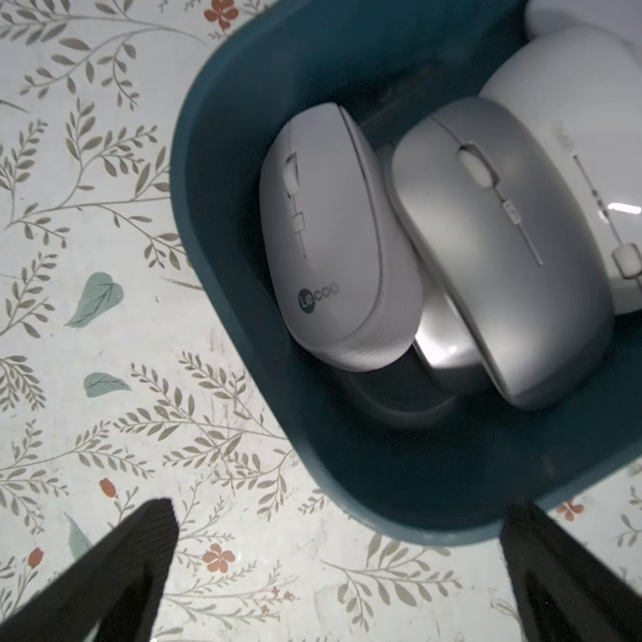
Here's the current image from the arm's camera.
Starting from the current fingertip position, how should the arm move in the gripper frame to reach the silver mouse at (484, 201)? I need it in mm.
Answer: Right: 45 millimetres, up: 66 millimetres, forward: 59 millimetres
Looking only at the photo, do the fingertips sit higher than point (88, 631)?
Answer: Yes
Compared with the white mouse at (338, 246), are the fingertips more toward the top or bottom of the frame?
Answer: Bottom
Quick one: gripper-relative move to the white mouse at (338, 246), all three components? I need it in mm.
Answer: Left: 3 millimetres, up: 53 millimetres, forward: 56 millimetres
